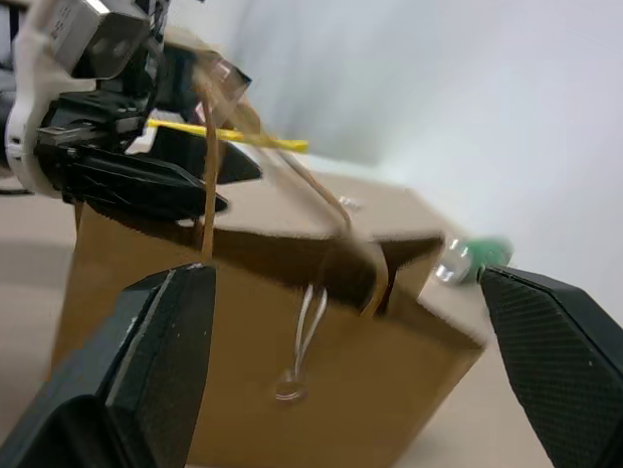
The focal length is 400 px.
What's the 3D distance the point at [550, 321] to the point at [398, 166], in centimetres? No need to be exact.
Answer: Straight line: 85 cm.
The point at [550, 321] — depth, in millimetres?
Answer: About 75 mm.
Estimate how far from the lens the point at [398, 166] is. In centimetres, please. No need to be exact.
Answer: Approximately 89 cm.
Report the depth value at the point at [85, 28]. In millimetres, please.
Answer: Roughly 172 mm from the viewpoint.
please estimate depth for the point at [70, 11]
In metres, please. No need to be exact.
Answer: Close to 0.17 m.
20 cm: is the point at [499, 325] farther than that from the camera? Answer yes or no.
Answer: No
